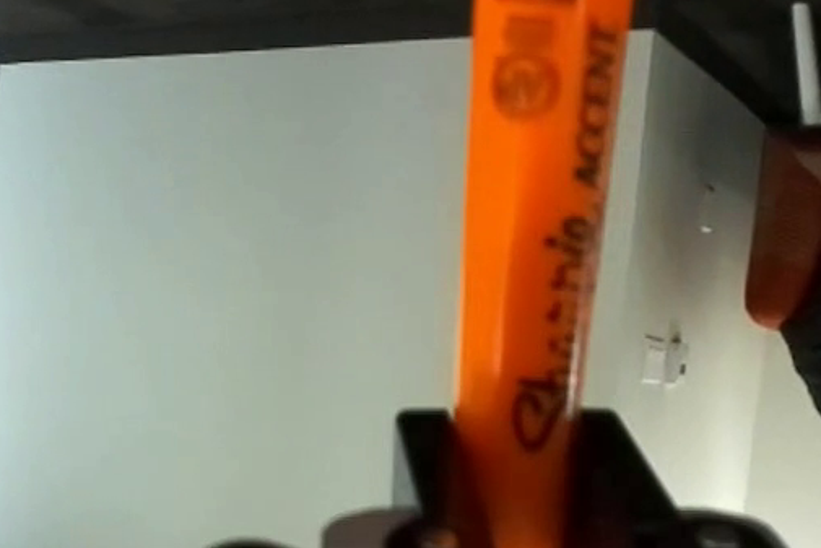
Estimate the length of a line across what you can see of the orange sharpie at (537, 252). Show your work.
Real size ≈ 1.6 cm
Edge pixels: (464, 248), (597, 256)
Size in pixels = √((597 - 464)² + (256 - 248)²) = 133 px
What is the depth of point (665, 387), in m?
3.595
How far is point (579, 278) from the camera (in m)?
0.141
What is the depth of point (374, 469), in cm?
359.9
